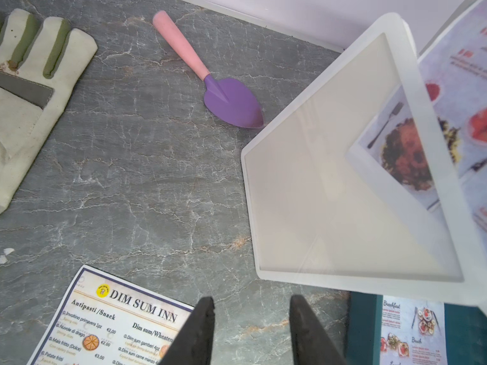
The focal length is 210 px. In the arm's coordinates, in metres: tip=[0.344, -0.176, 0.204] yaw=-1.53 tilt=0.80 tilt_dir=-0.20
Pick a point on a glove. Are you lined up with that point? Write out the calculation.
Glove: at (12, 69)
Spot straight below the gripper: (211, 276)
Error right in the picture ≈ -0.265 m
Error up in the picture ≈ 0.238 m
Picture right, in the arm's axes = (cos(yaw), sin(yaw)) = (cos(-1.53), sin(-1.53)) = (0.041, -0.999)
Picture up, in the arm's axes = (-sin(yaw), cos(yaw)) = (0.999, 0.041)
Move = error right · picture right + error up · picture up = -0.265 · (0.041, -0.999) + 0.238 · (0.999, 0.041) = (0.227, 0.274) m
Target = tip + move = (0.344, -0.176) + (0.227, 0.274) = (0.571, 0.098) m
Length of the move = √(0.227² + 0.274²) = 0.356 m
Lined up (within 0.02 m)? 0.356 ≥ 0.02, so no
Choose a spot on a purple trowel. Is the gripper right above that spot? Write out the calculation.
Purple trowel: at (230, 101)
Spot straight below the gripper: (211, 276)
Error right in the picture ≈ 0.018 m
Error up in the picture ≈ 0.238 m
Picture right, in the arm's axes = (cos(yaw), sin(yaw)) = (cos(-1.53), sin(-1.53)) = (0.041, -0.999)
Picture up, in the arm's axes = (-sin(yaw), cos(yaw)) = (0.999, 0.041)
Move = error right · picture right + error up · picture up = 0.018 · (0.041, -0.999) + 0.238 · (0.999, 0.041) = (0.238, -0.008) m
Target = tip + move = (0.344, -0.176) + (0.238, -0.008) = (0.582, -0.184) m
Length of the move = √(0.238² + (-0.008)²) = 0.238 m
Lined up (within 0.02 m)? 0.238 ≥ 0.02, so no
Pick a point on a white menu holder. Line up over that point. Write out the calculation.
White menu holder: at (330, 237)
Spot straight below the gripper: (211, 276)
Error right in the picture ≈ 0.087 m
Error up in the picture ≈ 0.036 m
Picture right, in the arm's axes = (cos(yaw), sin(yaw)) = (cos(-1.53), sin(-1.53)) = (0.041, -0.999)
Picture up, in the arm's axes = (-sin(yaw), cos(yaw)) = (0.999, 0.041)
Move = error right · picture right + error up · picture up = 0.087 · (0.041, -0.999) + 0.036 · (0.999, 0.041) = (0.040, -0.085) m
Target = tip + move = (0.344, -0.176) + (0.040, -0.085) = (0.384, -0.261) m
Length of the move = √(0.040² + (-0.085)²) = 0.094 m
Lined up to begin with (within 0.02 m)? 0.094 ≥ 0.02, so no
